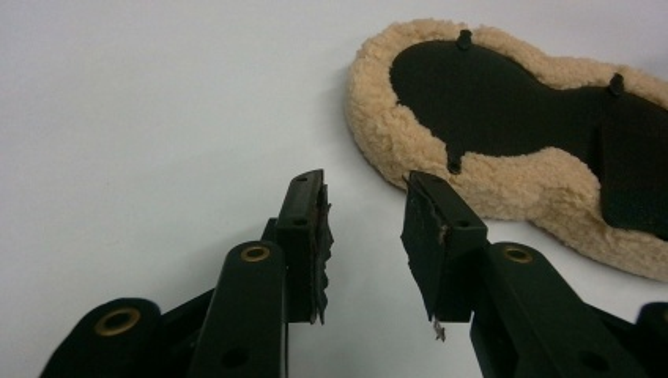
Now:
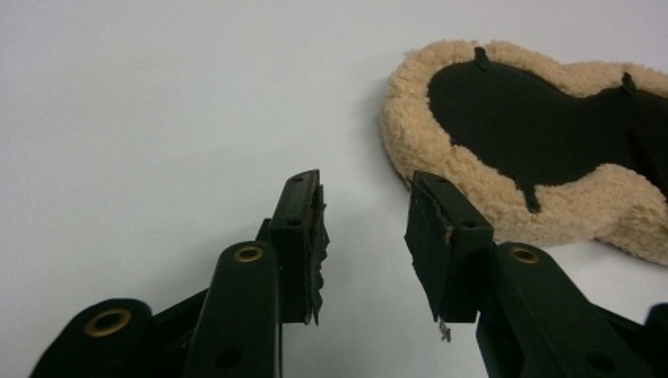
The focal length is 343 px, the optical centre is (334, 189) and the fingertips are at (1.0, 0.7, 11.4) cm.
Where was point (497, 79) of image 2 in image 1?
[475, 61]
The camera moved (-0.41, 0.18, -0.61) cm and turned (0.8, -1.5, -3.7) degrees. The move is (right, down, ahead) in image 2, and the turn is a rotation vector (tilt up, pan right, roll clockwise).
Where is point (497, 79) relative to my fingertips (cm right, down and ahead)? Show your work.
Same point in image 1: (475, 61)
Lens distortion: small
With the camera's turn undone = (475, 61) rotated by (-0.8, 1.5, 3.7) degrees = (493, 75)
Disparity in x = 493 - 497 = -4 px, too small to triangulate
Estimated depth: about 18.9 cm
Right of the camera = (x - centre x) * depth / focal length = (497 - 334) * 18.9 / 343 = 9.0 cm
Down from the camera = (y - centre y) * depth / focal length = (79 - 189) * 18.9 / 343 = -6.1 cm
From the fingertips = (right, down, depth) - fingertips = (9.0, -6.1, 18.9) - (1.0, 0.7, 11.4) = (8.0, -6.8, 7.5) cm
Between the fingers? no
